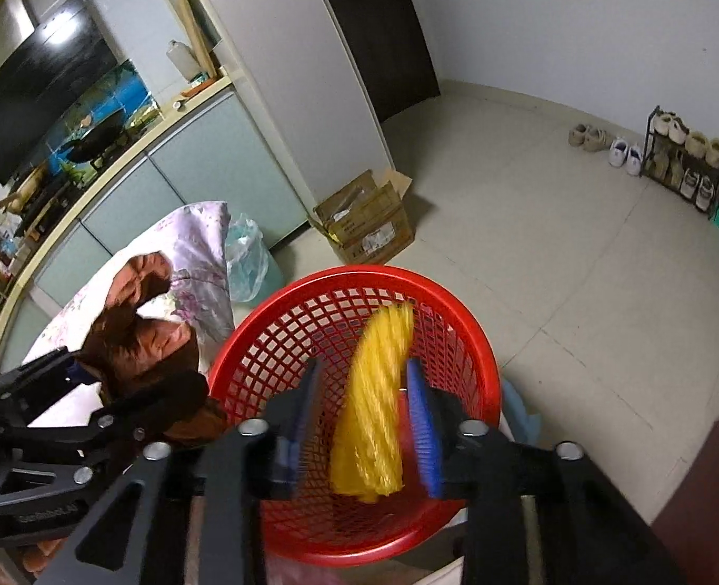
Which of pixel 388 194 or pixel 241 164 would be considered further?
pixel 241 164

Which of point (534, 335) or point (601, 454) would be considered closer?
point (601, 454)

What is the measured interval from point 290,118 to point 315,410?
0.950m

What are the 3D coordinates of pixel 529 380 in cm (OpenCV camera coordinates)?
(44.2, 23.0, 74.3)

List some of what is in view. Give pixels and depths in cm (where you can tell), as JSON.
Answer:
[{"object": "brown bag", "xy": [141, 333], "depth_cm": 12.2}, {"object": "pale plastic bag", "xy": [246, 254], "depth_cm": 105.6}, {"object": "red mesh basket", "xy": [472, 322]}, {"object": "blurred yellow wrapper", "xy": [375, 407], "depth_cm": 12.5}]

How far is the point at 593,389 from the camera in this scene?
0.649 m

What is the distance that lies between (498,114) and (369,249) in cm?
124.4

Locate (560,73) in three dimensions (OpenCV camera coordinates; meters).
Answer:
(1.036, -1.127, 1.141)

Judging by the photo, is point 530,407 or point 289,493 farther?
point 530,407

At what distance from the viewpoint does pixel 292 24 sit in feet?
2.165

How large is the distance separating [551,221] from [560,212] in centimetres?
6.7

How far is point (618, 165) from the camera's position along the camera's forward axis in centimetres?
99.5

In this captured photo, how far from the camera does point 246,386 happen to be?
0.243 metres

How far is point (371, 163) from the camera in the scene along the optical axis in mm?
1081

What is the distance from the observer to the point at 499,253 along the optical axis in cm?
100.8

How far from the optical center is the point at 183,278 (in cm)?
32.3

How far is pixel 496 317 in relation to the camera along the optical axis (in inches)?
34.91

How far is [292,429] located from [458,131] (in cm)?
181.2
